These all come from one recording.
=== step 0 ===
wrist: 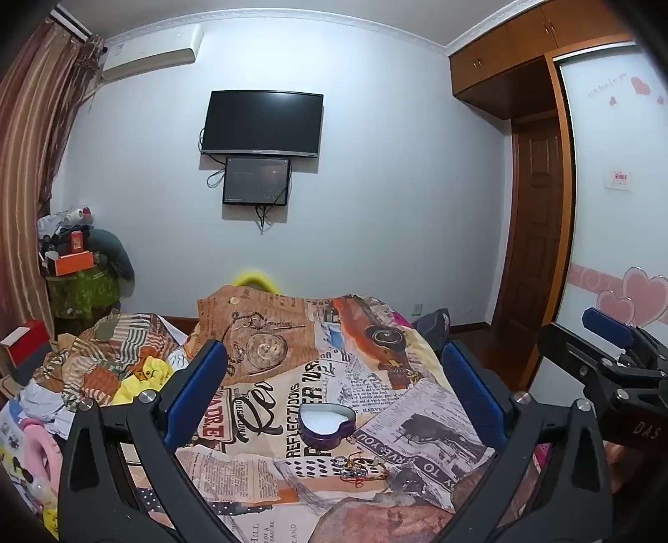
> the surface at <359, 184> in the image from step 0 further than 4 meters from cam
nope
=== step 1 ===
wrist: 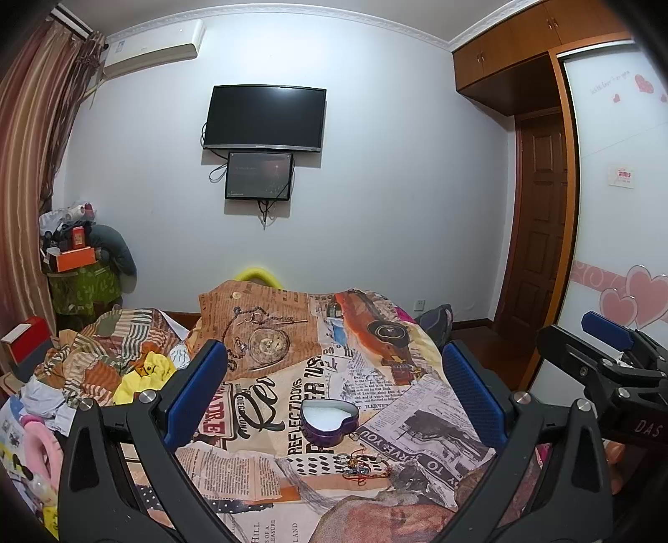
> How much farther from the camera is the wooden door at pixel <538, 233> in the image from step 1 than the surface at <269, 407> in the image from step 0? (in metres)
1.116
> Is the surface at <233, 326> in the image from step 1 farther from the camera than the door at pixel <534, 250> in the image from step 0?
nope
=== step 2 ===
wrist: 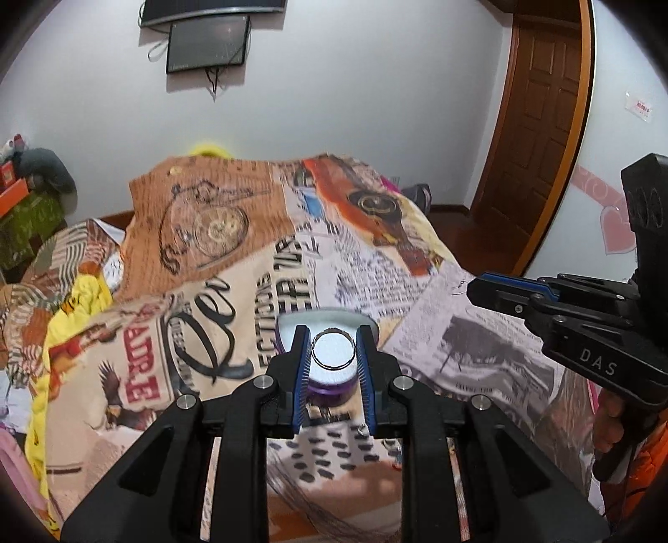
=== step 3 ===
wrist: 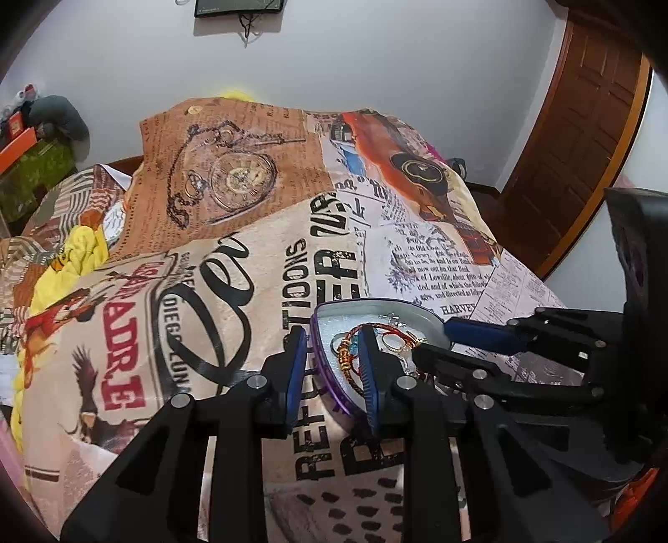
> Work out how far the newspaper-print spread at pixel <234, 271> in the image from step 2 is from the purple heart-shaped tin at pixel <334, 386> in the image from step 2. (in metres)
0.243
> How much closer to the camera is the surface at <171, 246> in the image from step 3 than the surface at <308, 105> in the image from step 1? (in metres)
0.992
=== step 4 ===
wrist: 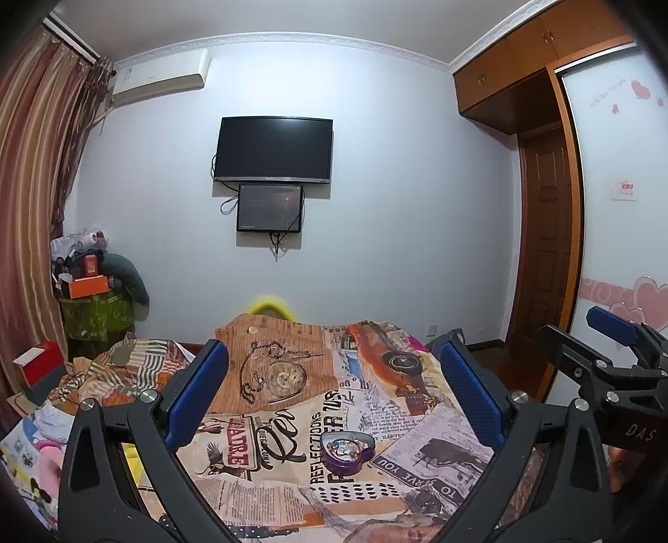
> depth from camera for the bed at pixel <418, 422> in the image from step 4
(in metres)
0.472
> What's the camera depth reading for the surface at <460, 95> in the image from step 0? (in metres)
1.561
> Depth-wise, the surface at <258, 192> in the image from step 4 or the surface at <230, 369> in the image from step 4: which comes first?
surface at <230, 369> in the image from step 4
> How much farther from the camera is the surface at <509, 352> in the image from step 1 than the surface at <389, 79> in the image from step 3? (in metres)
0.587
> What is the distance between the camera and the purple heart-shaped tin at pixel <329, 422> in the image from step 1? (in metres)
0.371
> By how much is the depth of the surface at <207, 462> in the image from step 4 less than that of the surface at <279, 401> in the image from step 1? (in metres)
0.137
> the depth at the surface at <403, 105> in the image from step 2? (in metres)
1.363
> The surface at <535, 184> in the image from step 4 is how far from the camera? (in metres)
1.604
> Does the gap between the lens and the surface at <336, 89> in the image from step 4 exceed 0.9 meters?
yep
